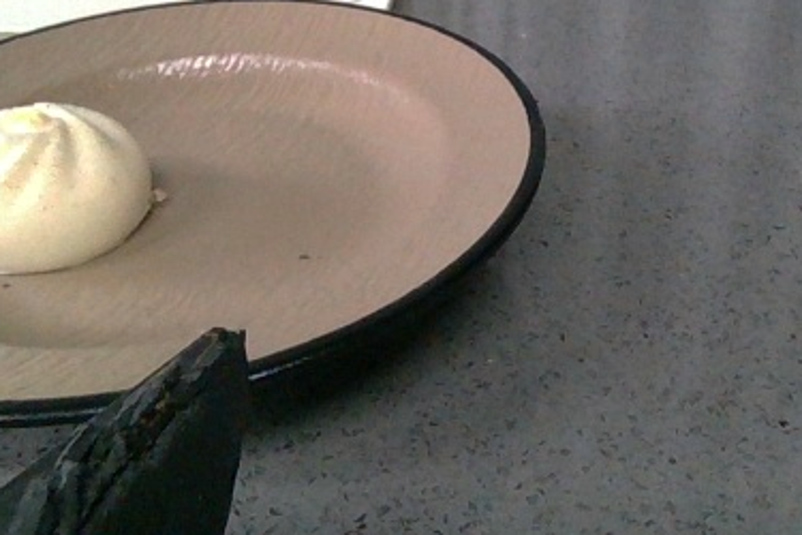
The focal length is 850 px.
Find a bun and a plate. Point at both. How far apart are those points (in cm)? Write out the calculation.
Bun: pixel (41, 189), depth ~ 23.7 cm
Plate: pixel (356, 131), depth ~ 31.2 cm
Offset in the image plane ~ 7.7 cm
Depth offset = 31.2 - 23.7 = 7.5 cm
Total distance = sqrt(offset in the image plane**2 + depth offset**2) = sqrt(7.7**2 + 7.5**2) = 10.7 cm
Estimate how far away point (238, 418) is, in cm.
9.7
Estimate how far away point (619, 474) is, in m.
0.211
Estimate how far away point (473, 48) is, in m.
0.313
